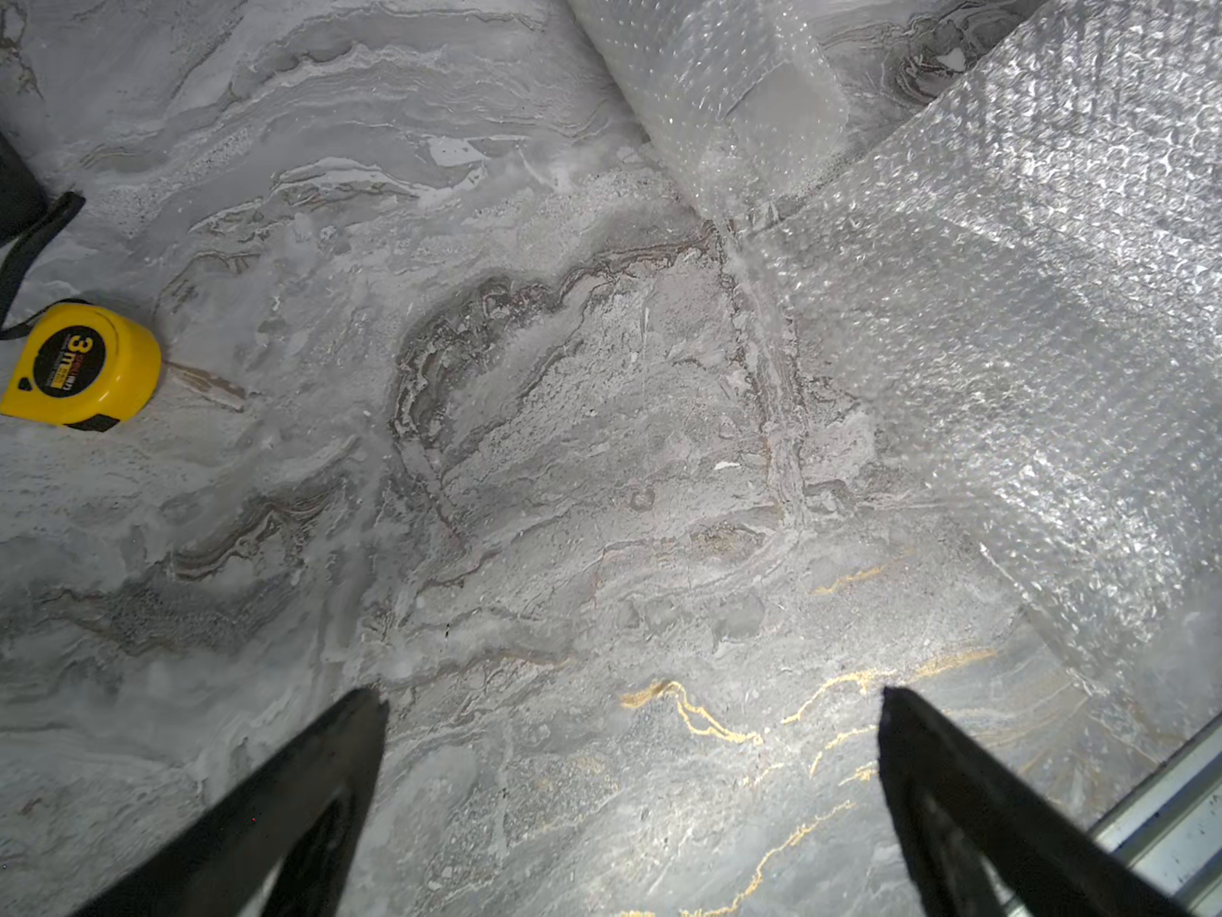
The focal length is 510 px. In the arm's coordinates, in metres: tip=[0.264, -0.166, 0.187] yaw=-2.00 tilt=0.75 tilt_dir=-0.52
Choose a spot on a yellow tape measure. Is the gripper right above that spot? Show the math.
Yellow tape measure: at (84, 380)
Going straight down, the gripper lands at: (609, 641)
Offset right in the image ≈ -0.261 m
Offset up in the image ≈ 0.118 m
Image right, in the arm's axes = (cos(yaw), sin(yaw)) = (cos(-2.00), sin(-2.00)) = (-0.416, -0.909)
Image up, in the arm's axes = (-sin(yaw), cos(yaw)) = (0.909, -0.416)
Move = offset right · image right + offset up · image up = -0.261 · (-0.416, -0.909) + 0.118 · (0.909, -0.416) = (0.216, 0.188) m
Target = tip + move = (0.264, -0.166) + (0.216, 0.188) = (0.480, 0.022) m
Length of the move = √(0.216² + 0.188²) = 0.286 m
Lined up (within 0.02 m)? 0.286 ≥ 0.02, so no
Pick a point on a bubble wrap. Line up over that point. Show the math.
Bubble wrap: at (1087, 272)
Going straight down, the gripper lands at: (609, 641)
Offset right in the image ≈ 0.295 m
Offset up in the image ≈ 0.201 m
Image right, in the arm's axes = (cos(yaw), sin(yaw)) = (cos(-2.00), sin(-2.00)) = (-0.416, -0.909)
Image up, in the arm's axes = (-sin(yaw), cos(yaw)) = (0.909, -0.416)
Move = offset right · image right + offset up · image up = 0.295 · (-0.416, -0.909) + 0.201 · (0.909, -0.416) = (0.060, -0.352) m
Target = tip + move = (0.264, -0.166) + (0.060, -0.352) = (0.324, -0.518) m
Length of the move = √(0.060² + (-0.352)²) = 0.357 m
Lined up to begin with (within 0.02 m)? 0.357 ≥ 0.02, so no
